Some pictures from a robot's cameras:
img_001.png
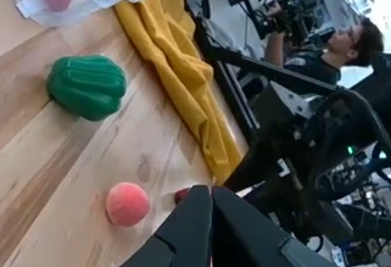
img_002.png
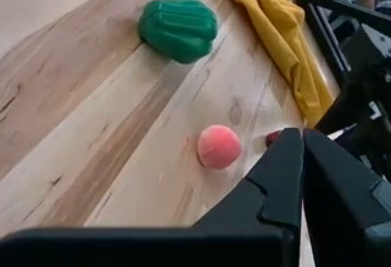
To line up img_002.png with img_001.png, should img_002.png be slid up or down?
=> down
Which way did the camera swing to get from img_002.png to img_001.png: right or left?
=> right
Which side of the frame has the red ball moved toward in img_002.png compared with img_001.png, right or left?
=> right
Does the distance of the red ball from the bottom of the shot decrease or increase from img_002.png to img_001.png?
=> decrease
